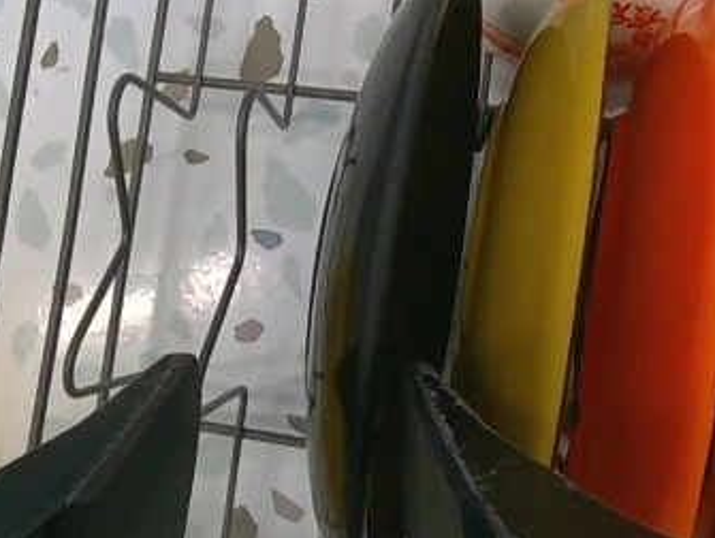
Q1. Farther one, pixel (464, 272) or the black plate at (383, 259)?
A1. pixel (464, 272)

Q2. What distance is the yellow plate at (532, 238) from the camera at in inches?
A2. 5.5

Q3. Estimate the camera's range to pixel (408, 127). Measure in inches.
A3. 5.6

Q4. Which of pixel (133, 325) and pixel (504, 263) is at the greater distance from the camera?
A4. pixel (133, 325)

